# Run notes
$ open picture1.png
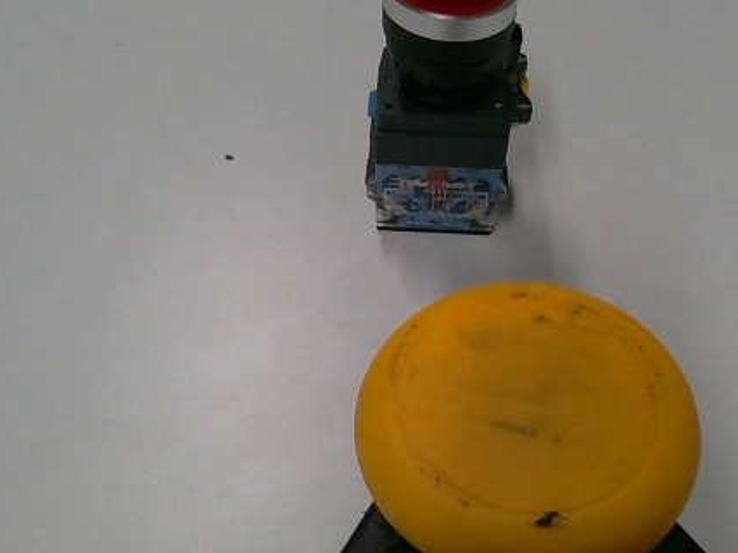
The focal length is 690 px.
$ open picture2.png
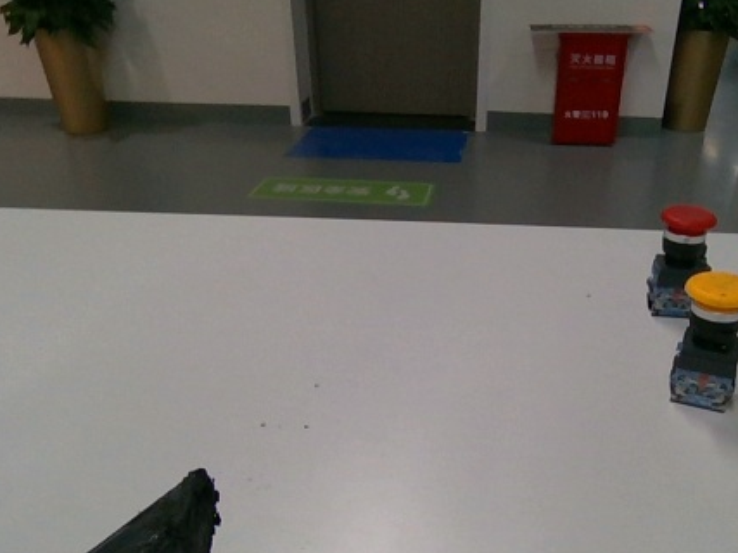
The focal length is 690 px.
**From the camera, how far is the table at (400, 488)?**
0.338 m

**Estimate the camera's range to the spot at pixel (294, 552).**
0.304 m

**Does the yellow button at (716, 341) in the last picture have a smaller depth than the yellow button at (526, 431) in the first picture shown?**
no

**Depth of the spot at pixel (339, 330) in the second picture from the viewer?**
0.481 m

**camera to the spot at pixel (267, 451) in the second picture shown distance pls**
0.368 m

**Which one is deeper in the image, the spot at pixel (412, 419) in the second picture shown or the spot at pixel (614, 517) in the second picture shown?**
the spot at pixel (412, 419) in the second picture shown

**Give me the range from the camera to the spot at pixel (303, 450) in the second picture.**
0.368 m

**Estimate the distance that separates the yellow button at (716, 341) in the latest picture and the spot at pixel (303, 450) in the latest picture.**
0.233 m

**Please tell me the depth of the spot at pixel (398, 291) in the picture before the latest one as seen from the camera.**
0.174 m

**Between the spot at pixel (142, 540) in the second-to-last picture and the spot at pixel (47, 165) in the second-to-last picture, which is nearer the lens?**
the spot at pixel (142, 540) in the second-to-last picture

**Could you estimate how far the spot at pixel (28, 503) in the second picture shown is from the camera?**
0.344 m

